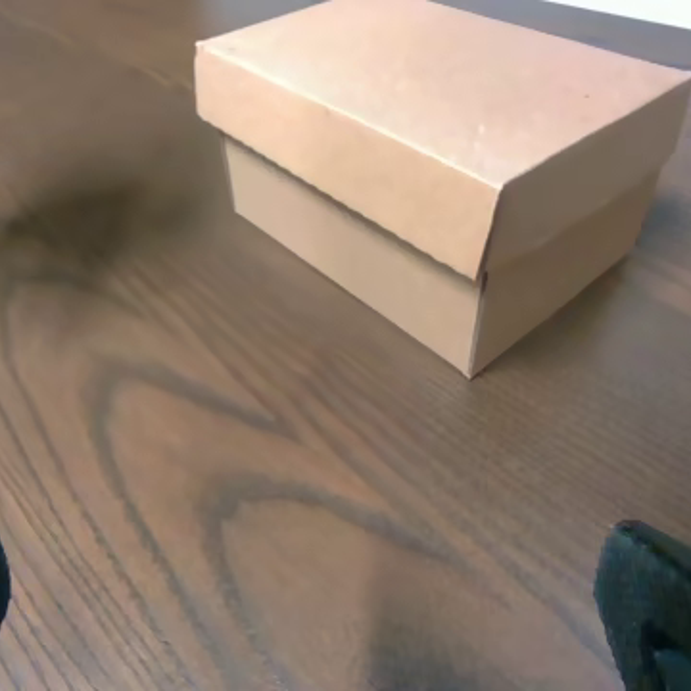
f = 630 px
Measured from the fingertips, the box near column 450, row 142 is 18 centimetres away.
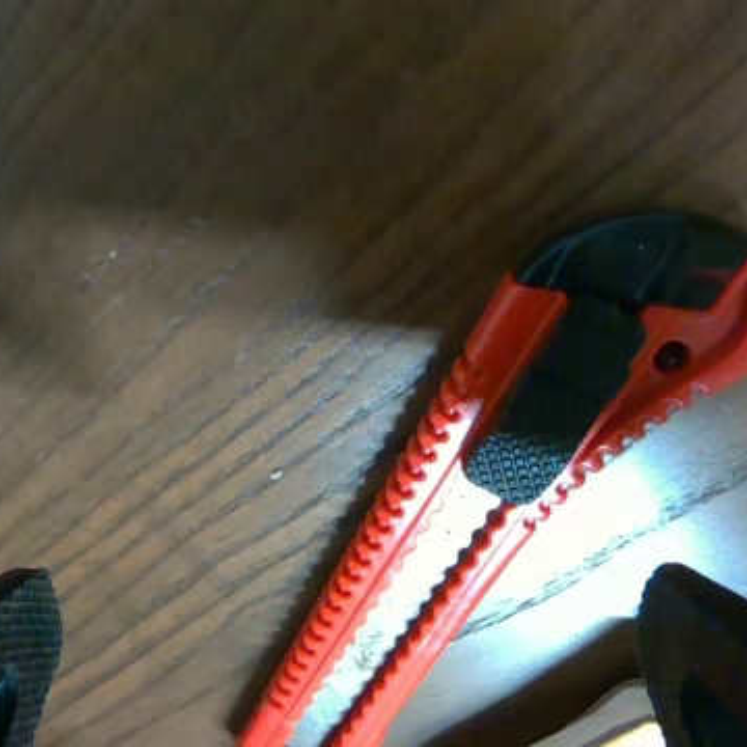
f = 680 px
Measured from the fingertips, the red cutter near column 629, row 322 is 6 centimetres away.
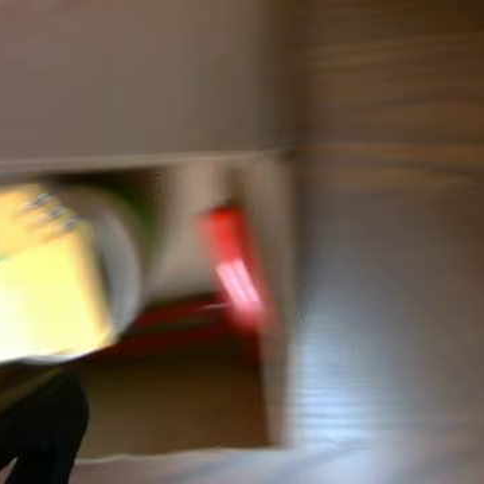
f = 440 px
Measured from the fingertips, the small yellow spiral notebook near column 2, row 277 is 16 centimetres away.
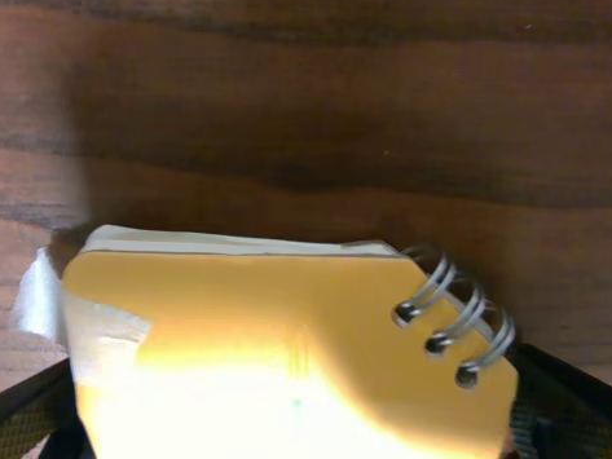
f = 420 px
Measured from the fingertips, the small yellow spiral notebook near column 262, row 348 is 3 centimetres away.
